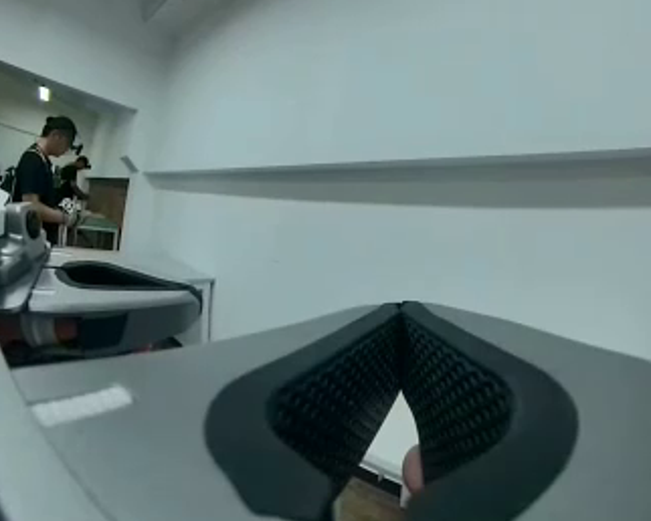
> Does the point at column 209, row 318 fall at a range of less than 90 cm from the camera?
no
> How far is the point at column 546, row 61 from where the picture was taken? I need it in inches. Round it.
23 in, roughly.
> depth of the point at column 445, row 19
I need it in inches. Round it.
I'd estimate 31 in.
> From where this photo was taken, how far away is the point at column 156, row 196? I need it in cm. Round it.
Depth: 303 cm.
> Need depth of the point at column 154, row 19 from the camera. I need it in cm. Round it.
I'd say 245 cm.
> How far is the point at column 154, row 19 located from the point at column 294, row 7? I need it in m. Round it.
roughly 2.16 m
